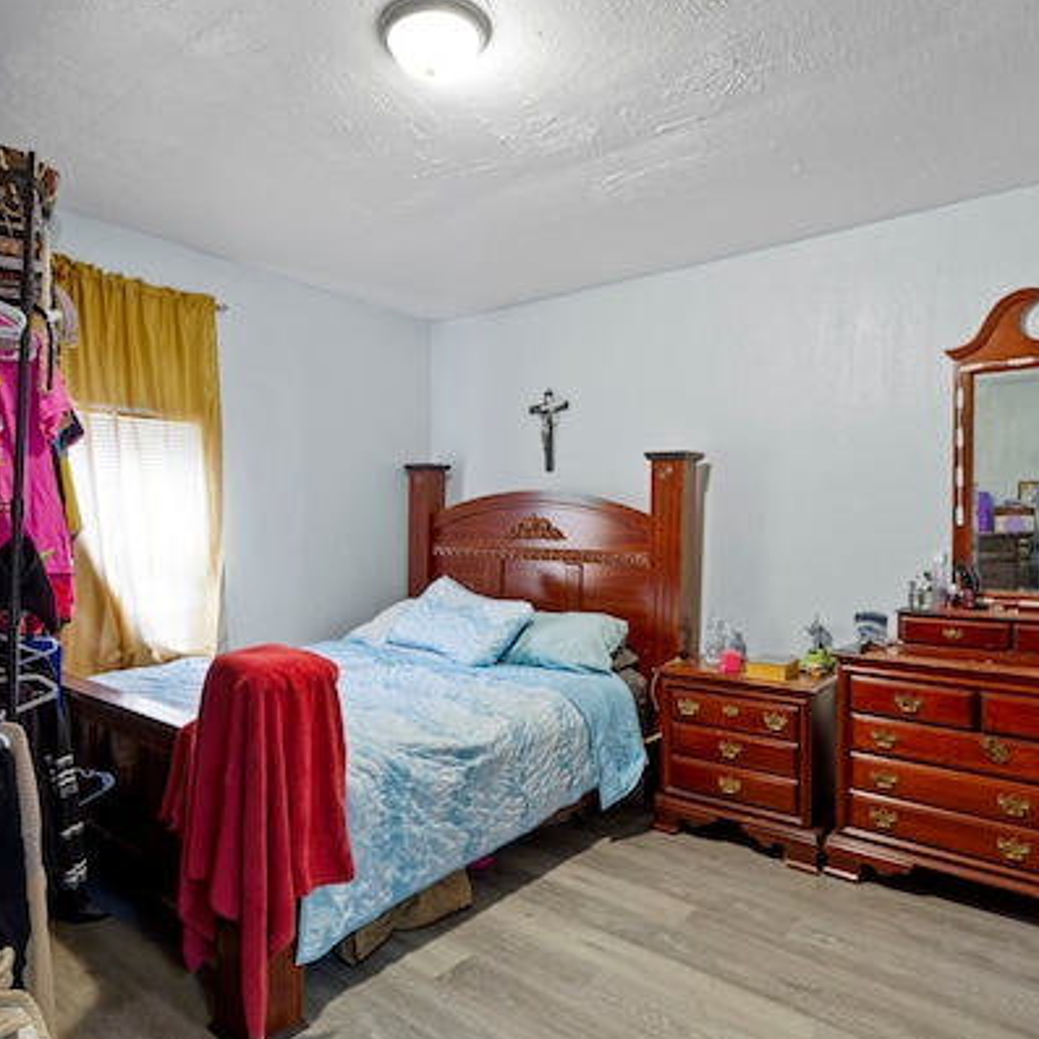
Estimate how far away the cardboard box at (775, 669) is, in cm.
306.0
